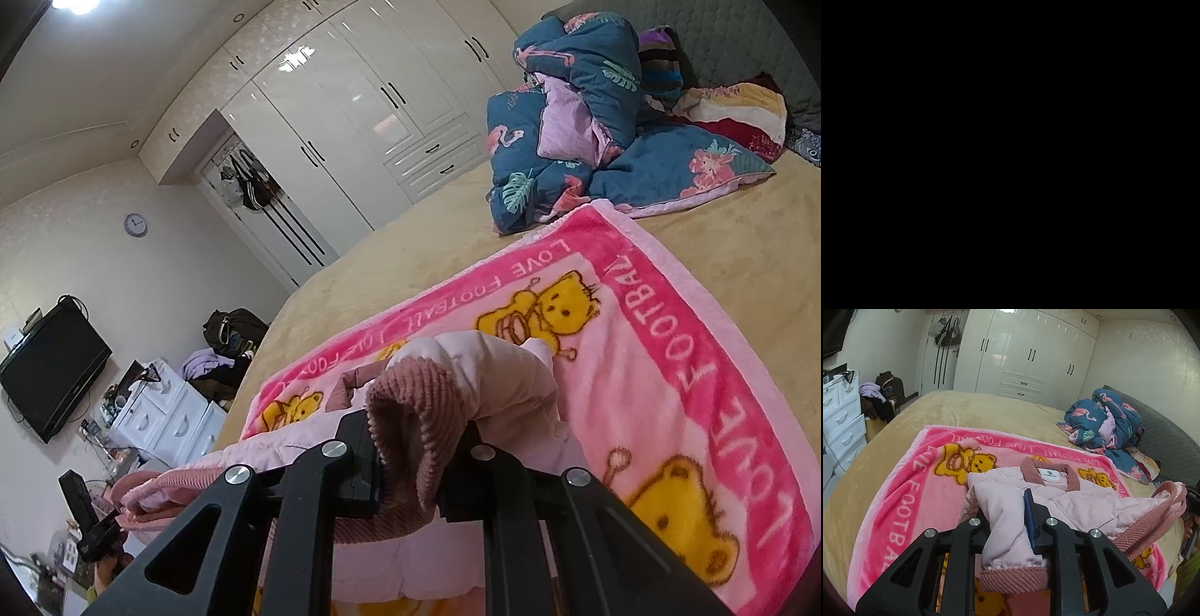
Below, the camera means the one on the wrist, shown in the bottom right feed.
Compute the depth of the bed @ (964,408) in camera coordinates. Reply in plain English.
The bed @ (964,408) appears at a camera distance of 0.968 m.
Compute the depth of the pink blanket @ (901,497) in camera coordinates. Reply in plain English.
The pink blanket @ (901,497) appears at a camera distance of 0.296 m.
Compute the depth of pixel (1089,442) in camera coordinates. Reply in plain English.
Pixel (1089,442) appears at a camera distance of 0.871 m.
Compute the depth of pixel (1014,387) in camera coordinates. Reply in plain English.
Pixel (1014,387) appears at a camera distance of 2.314 m.
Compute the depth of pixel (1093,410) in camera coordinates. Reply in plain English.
Pixel (1093,410) appears at a camera distance of 0.983 m.
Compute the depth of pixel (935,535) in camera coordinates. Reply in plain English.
Pixel (935,535) appears at a camera distance of 0.064 m.
